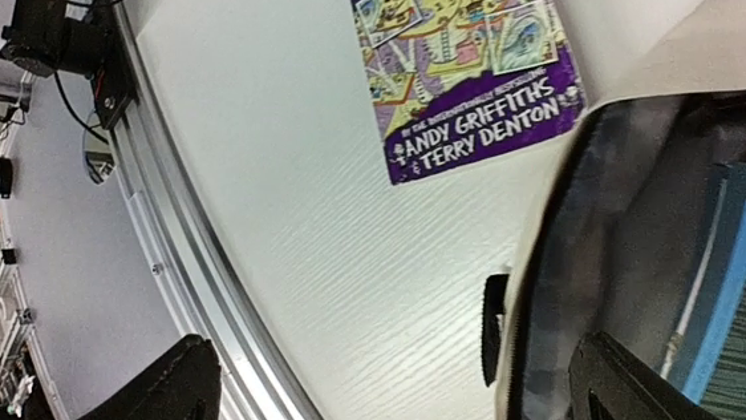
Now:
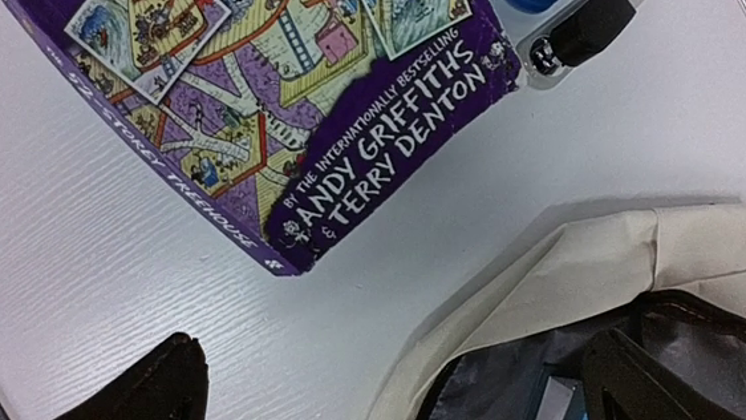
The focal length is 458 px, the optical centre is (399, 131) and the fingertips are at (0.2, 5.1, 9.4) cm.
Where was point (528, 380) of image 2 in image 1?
[698, 178]
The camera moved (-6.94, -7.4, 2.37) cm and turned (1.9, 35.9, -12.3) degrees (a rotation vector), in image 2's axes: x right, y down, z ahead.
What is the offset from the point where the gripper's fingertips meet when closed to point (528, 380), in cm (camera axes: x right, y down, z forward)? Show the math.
Match in image 1: (698, 178)
Lens distortion: too large to triangulate
Estimated depth ≈ 21.6 cm
Right of the camera ≈ 7.0 cm
Down from the camera ≈ 13.5 cm
From the fingertips = (right, down, depth) - fingertips = (7.0, 13.5, 21.6) - (0.2, 5.1, 9.4) = (6.8, 8.4, 12.2) cm
Between the fingers? no
